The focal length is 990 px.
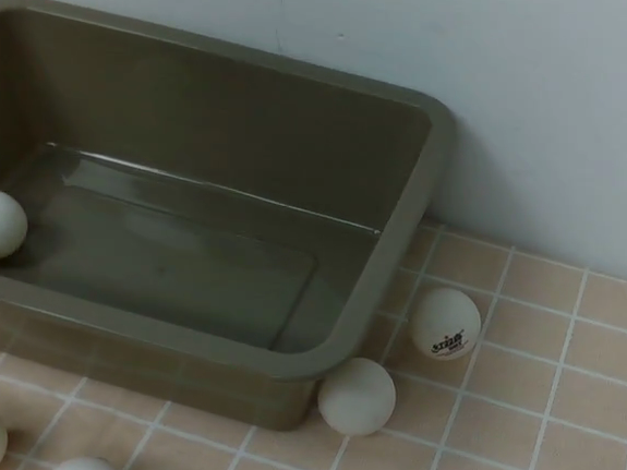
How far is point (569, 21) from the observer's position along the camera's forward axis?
20.20 inches

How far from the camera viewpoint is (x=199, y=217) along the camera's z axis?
0.630 meters

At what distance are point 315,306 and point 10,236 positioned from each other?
18.1 cm

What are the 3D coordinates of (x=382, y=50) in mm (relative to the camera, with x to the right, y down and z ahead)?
(40, -106, 574)

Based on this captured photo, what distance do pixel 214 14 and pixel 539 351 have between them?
0.278 metres

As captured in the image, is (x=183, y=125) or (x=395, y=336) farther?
(x=183, y=125)

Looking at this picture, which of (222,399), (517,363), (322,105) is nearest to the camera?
(222,399)

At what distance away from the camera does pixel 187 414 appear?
52.0cm

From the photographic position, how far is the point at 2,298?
17.92 inches

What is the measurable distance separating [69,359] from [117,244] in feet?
0.337

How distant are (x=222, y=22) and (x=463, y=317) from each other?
23.3cm

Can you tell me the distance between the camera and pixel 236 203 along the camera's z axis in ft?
2.099

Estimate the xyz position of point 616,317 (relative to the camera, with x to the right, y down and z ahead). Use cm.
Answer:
(18.0, 4.9, 57.4)

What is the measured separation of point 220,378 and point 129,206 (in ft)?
0.653

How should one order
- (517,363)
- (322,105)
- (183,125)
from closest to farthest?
(517,363)
(322,105)
(183,125)

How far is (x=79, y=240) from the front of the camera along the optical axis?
0.613 meters

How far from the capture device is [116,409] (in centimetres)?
52.3

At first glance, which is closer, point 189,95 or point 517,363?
point 517,363

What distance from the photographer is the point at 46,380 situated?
0.537m

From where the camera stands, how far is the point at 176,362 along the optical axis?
18.68 inches

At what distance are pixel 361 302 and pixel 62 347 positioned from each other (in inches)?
6.36

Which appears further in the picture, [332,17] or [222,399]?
[332,17]

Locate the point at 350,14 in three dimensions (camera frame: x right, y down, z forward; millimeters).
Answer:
(21, -124, 568)
